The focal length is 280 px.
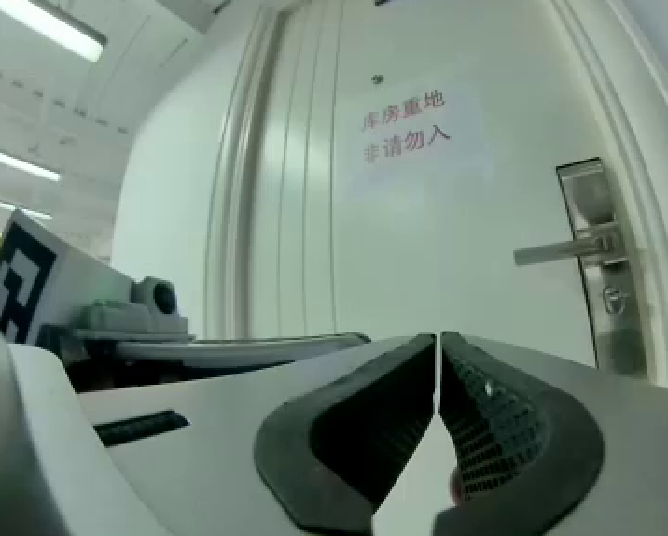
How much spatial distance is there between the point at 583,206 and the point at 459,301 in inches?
9.15

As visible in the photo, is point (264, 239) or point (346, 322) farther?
point (264, 239)

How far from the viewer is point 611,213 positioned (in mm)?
254

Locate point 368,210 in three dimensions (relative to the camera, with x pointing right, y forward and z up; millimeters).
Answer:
(60, 510, 104)

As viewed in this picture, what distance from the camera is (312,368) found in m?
0.098

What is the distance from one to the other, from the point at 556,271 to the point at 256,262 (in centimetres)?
61.8

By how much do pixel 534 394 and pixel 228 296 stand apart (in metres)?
0.712

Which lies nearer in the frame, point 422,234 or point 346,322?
point 422,234

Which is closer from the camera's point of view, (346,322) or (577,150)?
(577,150)

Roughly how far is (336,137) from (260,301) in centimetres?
40.4

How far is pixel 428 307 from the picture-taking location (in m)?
0.434

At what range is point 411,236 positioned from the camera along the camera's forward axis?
0.455 meters

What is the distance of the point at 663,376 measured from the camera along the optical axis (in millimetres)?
197

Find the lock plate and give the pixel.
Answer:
(596, 256)

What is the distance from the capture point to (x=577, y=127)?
27.9cm

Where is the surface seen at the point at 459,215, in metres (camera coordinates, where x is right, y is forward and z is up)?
(0.193, 0.404, 0.077)

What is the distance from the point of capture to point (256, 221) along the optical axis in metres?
0.712

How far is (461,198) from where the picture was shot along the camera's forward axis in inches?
15.83
